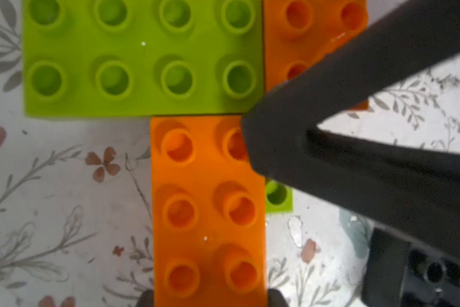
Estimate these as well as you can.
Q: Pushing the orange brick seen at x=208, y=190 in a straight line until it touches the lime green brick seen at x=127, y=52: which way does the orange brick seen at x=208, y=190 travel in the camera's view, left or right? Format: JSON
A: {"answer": "left"}
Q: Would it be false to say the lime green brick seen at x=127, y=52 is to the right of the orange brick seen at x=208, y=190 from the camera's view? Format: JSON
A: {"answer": "yes"}
